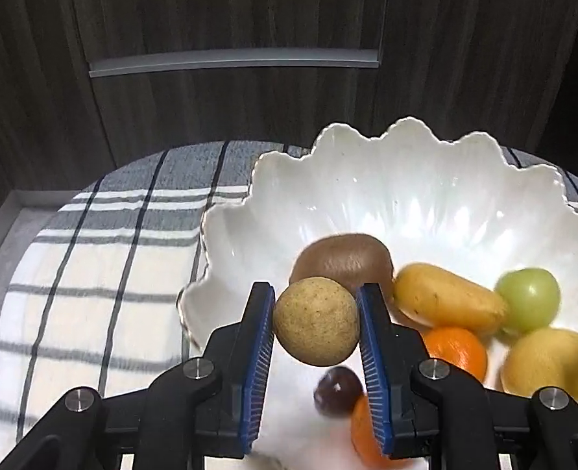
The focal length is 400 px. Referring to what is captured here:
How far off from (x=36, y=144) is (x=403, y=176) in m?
0.90

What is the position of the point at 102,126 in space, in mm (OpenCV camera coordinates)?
(-415, -229, 791)

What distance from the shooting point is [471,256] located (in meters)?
0.28

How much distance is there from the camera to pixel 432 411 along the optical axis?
0.227 ft

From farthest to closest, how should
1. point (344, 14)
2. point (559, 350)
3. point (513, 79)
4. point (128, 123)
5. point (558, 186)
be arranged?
point (128, 123) > point (513, 79) > point (344, 14) > point (558, 186) > point (559, 350)

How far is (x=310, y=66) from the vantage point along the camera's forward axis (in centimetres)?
69.5

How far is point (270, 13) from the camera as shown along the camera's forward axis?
62.2cm

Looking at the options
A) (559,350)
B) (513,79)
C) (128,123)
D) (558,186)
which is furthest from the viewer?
(128,123)

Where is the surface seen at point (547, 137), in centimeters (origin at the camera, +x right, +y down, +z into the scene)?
(56.9, -20.3, 72.8)

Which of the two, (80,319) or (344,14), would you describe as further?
(344,14)

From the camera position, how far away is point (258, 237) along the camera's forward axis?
0.26m

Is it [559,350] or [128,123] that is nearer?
[559,350]

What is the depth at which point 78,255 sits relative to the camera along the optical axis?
0.30 m

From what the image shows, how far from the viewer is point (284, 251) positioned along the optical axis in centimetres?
27.3

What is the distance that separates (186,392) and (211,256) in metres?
0.16

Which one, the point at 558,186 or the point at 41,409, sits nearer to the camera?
the point at 41,409

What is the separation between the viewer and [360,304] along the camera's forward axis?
11.1cm

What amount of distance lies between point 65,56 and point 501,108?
3.051 ft

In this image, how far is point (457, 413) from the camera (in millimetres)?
63

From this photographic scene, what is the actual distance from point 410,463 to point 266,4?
2.234 feet

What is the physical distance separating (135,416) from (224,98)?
749 millimetres

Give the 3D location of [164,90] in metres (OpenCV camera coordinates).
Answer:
(-0.252, -0.281, 0.730)

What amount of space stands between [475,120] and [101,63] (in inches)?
31.43
